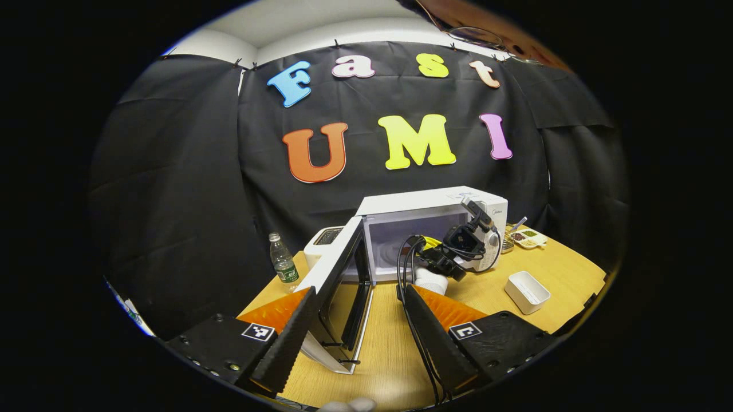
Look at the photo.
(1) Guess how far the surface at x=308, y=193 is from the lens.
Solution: 75.3 centimeters.
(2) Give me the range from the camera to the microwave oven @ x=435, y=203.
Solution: 42.2 centimeters.
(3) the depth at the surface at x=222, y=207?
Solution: 60.8 centimeters.
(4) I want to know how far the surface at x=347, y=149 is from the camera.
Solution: 73.8 centimeters.
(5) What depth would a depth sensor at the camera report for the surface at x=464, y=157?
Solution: 73.7 centimeters.
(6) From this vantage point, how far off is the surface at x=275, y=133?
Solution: 69.8 centimeters.
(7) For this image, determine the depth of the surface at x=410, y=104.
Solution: 70.4 centimeters.
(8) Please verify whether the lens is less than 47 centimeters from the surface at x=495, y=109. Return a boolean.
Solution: False
